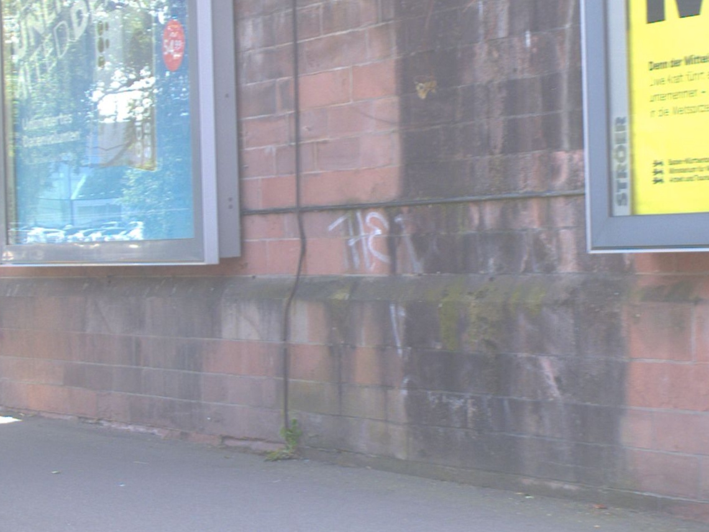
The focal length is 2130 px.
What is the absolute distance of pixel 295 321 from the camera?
13.9 meters

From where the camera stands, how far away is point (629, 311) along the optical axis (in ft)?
35.6

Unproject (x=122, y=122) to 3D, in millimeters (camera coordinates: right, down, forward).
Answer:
(-1707, -1049, 15625)

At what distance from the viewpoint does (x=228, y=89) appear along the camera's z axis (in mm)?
14724

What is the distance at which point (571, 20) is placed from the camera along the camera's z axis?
1081 cm

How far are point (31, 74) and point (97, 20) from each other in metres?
1.33

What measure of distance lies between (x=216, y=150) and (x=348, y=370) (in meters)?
2.37

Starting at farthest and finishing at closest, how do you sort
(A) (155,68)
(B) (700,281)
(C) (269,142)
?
(A) (155,68) → (C) (269,142) → (B) (700,281)

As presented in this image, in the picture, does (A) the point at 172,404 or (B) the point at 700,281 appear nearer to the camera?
(B) the point at 700,281

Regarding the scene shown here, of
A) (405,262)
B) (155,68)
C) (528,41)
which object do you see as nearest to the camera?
(528,41)

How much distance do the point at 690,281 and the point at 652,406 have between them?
657 millimetres

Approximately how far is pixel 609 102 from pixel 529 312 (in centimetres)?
148

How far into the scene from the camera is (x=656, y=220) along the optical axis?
10.4 metres

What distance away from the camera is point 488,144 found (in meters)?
12.0

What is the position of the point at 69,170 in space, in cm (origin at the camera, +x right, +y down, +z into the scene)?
(-221, -73, 1646)

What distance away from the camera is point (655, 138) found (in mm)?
10336

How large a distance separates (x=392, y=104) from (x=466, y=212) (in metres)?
0.88

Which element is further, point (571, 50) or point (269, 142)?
point (269, 142)

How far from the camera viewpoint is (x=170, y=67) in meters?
14.7

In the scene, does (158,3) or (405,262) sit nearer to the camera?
(405,262)

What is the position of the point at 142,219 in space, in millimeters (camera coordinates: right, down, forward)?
(-1536, -337, 15407)

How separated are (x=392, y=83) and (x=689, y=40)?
2.99m

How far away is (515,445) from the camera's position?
11.7 meters
